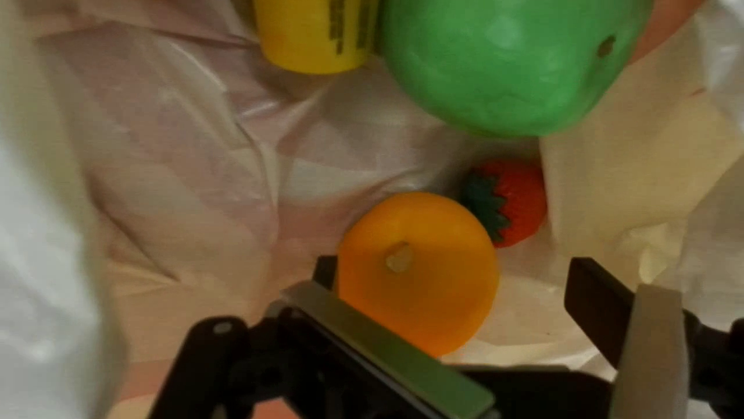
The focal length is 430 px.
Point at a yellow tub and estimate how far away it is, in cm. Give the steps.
Position in the image: (317, 35)
Edge pixels: (258, 37), (374, 37)
Apparent size = 374 - 258 = 116 px
Real size ≈ 3.5 cm
Distance = focal length × real size / apparent size = 430 × 3.5 / 116 = 13.0 cm
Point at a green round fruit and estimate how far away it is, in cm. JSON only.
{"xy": [511, 58], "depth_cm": 11.3}
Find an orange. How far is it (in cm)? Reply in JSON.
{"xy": [418, 279], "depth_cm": 17.9}
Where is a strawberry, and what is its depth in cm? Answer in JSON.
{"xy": [520, 200], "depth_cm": 19.4}
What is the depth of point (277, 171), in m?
0.180
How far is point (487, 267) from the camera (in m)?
0.180
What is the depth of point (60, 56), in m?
0.133
